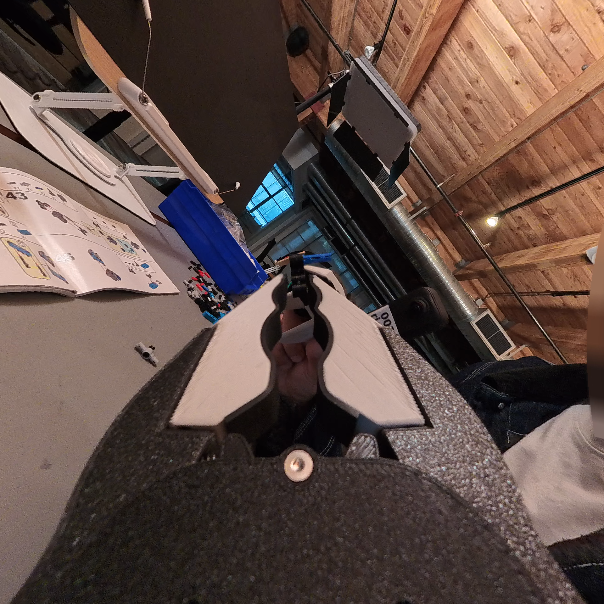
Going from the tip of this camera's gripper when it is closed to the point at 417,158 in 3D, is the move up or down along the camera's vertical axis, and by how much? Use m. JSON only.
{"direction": "up", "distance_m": 1.592}

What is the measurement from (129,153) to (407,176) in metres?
4.10

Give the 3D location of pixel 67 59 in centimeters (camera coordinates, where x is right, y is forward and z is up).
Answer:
(-229.3, 247.5, 236.4)

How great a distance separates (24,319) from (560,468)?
1.522 feet

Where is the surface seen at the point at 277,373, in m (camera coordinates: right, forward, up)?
(-0.025, 0.267, -0.075)

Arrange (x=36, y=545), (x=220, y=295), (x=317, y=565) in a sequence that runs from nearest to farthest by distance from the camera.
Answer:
(x=317, y=565)
(x=36, y=545)
(x=220, y=295)

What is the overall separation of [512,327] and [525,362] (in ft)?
16.12

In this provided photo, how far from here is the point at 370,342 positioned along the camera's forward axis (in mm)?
88

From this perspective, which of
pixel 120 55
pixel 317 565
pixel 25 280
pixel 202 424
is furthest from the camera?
pixel 120 55

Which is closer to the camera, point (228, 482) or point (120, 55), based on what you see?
point (228, 482)

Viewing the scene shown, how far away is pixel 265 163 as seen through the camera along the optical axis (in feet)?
1.99

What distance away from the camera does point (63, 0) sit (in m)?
1.41

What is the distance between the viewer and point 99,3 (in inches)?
9.29

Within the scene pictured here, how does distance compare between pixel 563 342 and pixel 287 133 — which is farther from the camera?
pixel 563 342

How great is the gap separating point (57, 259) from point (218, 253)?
16.00 inches

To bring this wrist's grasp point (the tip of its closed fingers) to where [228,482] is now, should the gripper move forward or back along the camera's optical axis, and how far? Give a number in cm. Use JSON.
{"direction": "back", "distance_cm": 10.4}

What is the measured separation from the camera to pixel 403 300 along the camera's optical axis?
0.27 m

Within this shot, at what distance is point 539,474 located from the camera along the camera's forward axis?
256 millimetres

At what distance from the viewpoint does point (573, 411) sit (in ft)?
0.93

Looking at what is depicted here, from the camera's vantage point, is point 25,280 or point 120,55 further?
point 120,55

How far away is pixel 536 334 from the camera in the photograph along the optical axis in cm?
362.5

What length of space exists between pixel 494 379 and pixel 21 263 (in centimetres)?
48.6

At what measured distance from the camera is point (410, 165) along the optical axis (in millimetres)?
3915

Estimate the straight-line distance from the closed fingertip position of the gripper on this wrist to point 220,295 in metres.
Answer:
0.45

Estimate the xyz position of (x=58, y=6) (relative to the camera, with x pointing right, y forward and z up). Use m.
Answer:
(-1.379, 1.434, 1.670)

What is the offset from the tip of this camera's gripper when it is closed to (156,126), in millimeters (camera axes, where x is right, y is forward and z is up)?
(-187, 172, 211)

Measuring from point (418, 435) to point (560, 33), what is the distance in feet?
10.52
